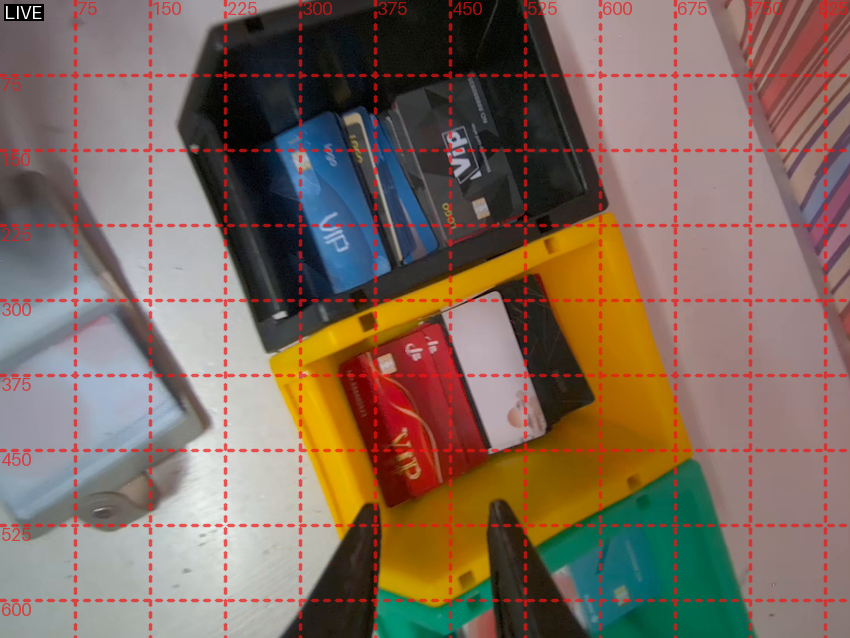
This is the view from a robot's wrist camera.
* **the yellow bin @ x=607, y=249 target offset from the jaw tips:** 8.2 centimetres right, 4.0 centimetres up and 9.9 centimetres forward
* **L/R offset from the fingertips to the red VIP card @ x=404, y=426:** 1.7 centimetres left
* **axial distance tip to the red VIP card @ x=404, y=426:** 10.3 centimetres
